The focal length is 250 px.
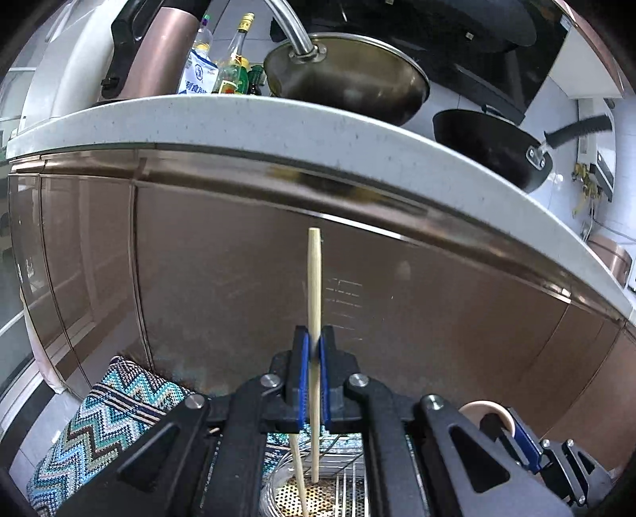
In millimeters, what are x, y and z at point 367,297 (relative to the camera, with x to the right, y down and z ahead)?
(47, 26, 210)

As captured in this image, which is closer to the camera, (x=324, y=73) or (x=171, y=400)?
(x=171, y=400)

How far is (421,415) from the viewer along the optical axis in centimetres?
6.6

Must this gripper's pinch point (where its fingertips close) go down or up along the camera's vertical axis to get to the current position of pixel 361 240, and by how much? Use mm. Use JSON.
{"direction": "up", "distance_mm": 56}

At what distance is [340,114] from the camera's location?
147 mm

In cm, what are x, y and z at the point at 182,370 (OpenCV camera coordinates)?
(-17.3, 13.4, 26.6)

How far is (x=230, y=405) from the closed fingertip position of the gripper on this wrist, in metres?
0.068

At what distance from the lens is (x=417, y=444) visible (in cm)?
6.1

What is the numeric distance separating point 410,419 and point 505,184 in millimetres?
201

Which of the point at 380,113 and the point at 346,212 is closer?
the point at 346,212

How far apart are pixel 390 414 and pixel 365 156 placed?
15.7cm

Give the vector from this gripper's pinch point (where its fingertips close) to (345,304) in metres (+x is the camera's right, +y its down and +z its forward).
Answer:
(0.027, -0.002, 0.083)

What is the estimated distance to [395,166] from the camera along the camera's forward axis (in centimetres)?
16.0

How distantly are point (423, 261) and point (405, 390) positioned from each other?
0.565ft

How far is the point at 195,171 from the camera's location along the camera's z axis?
6.79 inches

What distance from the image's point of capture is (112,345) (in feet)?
0.870

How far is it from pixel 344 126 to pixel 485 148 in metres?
0.392

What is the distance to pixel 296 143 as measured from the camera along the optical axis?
0.157 meters

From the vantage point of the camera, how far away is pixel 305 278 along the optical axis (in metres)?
0.205

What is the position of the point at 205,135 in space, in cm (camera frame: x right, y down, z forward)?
(-8.5, -10.2, 15.5)

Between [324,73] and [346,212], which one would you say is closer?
[346,212]

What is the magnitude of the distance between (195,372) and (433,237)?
12.06 inches

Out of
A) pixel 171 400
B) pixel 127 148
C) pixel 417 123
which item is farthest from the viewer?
pixel 417 123

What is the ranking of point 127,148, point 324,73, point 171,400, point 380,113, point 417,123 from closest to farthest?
point 127,148, point 171,400, point 324,73, point 380,113, point 417,123

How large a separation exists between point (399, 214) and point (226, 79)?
1.704 feet

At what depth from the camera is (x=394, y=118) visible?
375 mm

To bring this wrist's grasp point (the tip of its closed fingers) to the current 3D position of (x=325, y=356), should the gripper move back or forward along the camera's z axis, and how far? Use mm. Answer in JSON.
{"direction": "back", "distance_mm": 29}
